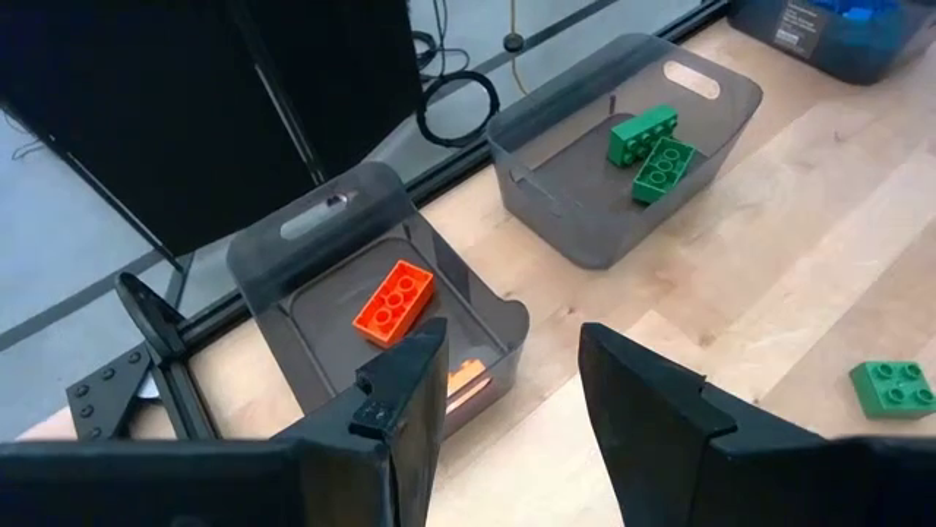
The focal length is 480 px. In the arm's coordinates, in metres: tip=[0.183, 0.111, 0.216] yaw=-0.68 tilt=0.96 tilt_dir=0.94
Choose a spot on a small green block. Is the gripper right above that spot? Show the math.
Small green block: pixel (892, 388)
Going straight down, the gripper lands at: (515, 507)
Gap right in the image ≈ 0.239 m
Gap up in the image ≈ 0.059 m
Image right, in the arm's axes = (cos(yaw), sin(yaw)) = (cos(-0.68), sin(-0.68)) = (0.778, -0.629)
Image up, in the arm's axes = (-sin(yaw), cos(yaw)) = (0.629, 0.778)
Move = gap right · image right + gap up · image up = 0.239 · (0.778, -0.629) + 0.059 · (0.629, 0.778) = (0.223, -0.104) m
New position = tip + move = (0.183, 0.111) + (0.223, -0.104) = (0.406, 0.007) m
Distance to move = √(0.223² + (-0.104)²) = 0.246 m
Lined up (within 0.02 m)? 0.246 ≥ 0.02, so no
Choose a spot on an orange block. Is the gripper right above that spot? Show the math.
Orange block: pixel (388, 315)
Going straight down, the gripper lands at: (515, 507)
Gap right in the image ≈ -0.087 m
Gap up in the image ≈ 0.127 m
Image right, in the arm's axes = (cos(yaw), sin(yaw)) = (cos(-0.68), sin(-0.68)) = (0.778, -0.629)
Image up, in the arm's axes = (-sin(yaw), cos(yaw)) = (0.629, 0.778)
Move = gap right · image right + gap up · image up = -0.087 · (0.778, -0.629) + 0.127 · (0.629, 0.778) = (0.012, 0.154) m
New position = tip + move = (0.183, 0.111) + (0.012, 0.154) = (0.195, 0.265) m
Distance to move = √(0.012² + 0.154²) = 0.154 m
Lined up (within 0.02 m)? 0.154 ≥ 0.02, so no
